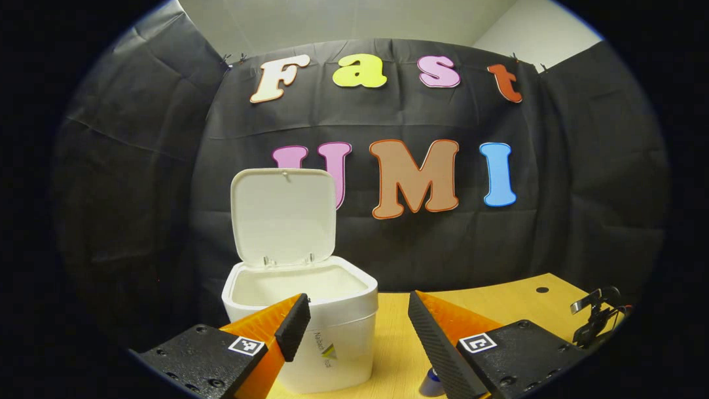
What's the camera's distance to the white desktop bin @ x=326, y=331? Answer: 210mm.
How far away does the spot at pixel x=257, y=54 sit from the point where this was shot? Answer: 773mm.
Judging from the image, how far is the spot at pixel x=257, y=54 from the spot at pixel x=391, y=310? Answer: 1468mm.
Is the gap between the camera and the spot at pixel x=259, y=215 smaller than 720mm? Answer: Yes.
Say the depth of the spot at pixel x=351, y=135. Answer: 718mm.
